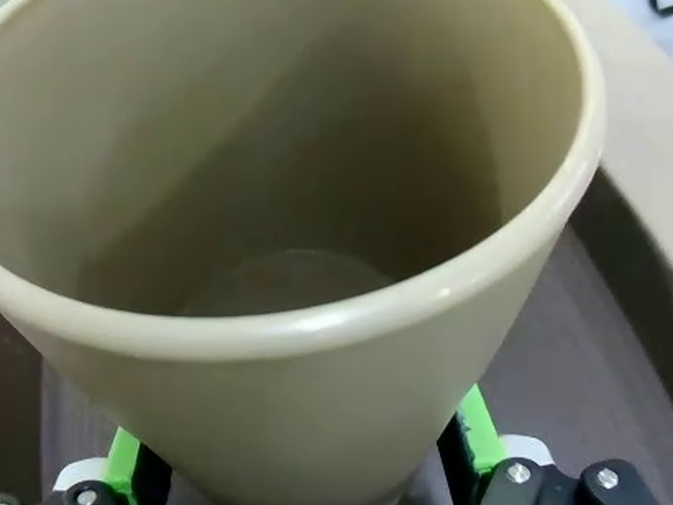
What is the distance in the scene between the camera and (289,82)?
12.0 centimetres

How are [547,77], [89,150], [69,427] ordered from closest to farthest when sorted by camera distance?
[547,77]
[89,150]
[69,427]

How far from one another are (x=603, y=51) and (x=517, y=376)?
27.6 cm

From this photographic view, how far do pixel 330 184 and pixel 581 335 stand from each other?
156 mm

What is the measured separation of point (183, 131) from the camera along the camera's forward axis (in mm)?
120

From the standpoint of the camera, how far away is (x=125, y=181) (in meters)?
0.114

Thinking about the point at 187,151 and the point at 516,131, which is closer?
the point at 516,131

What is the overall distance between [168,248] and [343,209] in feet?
0.138

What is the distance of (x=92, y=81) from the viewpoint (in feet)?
0.328

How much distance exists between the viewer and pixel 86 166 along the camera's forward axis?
10.4cm

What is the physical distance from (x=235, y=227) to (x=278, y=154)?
22 millimetres

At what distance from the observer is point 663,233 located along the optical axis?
10.97 inches

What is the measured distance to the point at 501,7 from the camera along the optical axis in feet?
0.286

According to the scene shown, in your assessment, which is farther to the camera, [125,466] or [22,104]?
[125,466]

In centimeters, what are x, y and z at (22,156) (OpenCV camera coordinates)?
(-5.1, -1.5, 8.8)

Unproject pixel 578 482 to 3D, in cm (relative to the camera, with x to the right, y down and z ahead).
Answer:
(4.5, 4.3, 9.9)

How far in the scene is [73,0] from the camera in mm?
91

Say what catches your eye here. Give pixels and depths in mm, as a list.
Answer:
- tumbler (268,179): 136 mm
